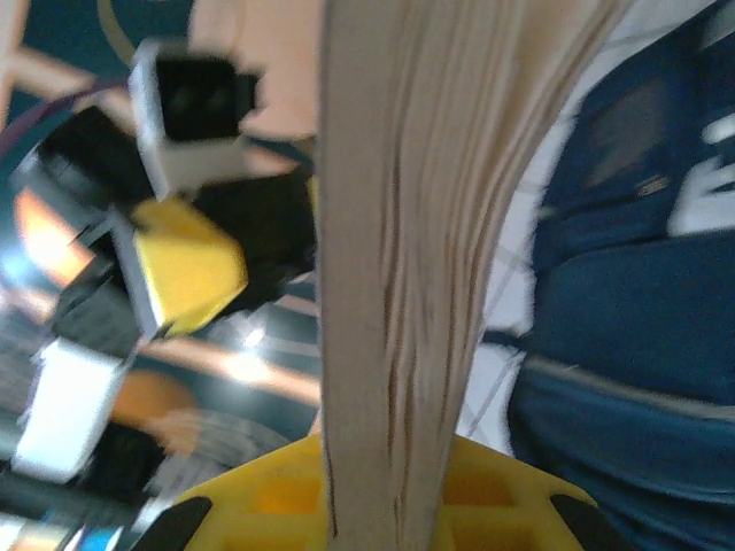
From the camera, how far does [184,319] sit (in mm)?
163

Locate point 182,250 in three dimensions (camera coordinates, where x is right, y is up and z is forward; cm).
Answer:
(-6.3, 1.0, 15.5)

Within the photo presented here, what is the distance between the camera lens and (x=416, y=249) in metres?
0.058

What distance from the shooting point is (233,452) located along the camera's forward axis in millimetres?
802

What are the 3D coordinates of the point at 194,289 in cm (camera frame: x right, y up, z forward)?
(-6.0, -0.3, 15.7)

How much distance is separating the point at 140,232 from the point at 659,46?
0.423 metres

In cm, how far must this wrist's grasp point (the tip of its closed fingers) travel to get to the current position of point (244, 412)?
82.3

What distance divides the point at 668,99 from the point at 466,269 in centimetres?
39.1

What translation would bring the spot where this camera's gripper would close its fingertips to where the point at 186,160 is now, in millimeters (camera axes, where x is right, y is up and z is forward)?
(-91, 93, 129)

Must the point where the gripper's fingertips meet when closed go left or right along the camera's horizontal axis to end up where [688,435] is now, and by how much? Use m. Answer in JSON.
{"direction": "right", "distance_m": 0.175}

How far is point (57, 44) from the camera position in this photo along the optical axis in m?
0.620

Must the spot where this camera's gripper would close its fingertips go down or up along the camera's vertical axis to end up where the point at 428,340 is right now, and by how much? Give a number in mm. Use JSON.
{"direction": "up", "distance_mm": 26}

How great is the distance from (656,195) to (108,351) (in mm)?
415

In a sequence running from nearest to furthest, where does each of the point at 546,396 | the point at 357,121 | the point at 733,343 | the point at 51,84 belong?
the point at 357,121
the point at 733,343
the point at 546,396
the point at 51,84

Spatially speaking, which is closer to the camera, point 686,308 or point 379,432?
point 379,432

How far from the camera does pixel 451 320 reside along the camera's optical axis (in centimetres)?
6.2

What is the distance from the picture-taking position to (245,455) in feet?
2.669

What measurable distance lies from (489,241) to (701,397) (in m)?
0.256

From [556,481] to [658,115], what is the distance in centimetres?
39.0

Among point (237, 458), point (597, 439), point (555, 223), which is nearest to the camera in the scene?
point (597, 439)

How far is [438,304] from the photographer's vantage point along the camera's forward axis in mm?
60

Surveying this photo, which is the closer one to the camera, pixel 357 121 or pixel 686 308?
pixel 357 121

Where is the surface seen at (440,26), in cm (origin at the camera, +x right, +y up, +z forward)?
(0.9, 3.1, 5.5)

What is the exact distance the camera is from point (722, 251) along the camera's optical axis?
0.269 m

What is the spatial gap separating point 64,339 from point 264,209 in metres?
0.180

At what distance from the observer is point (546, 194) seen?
479mm

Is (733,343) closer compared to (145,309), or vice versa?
(145,309)
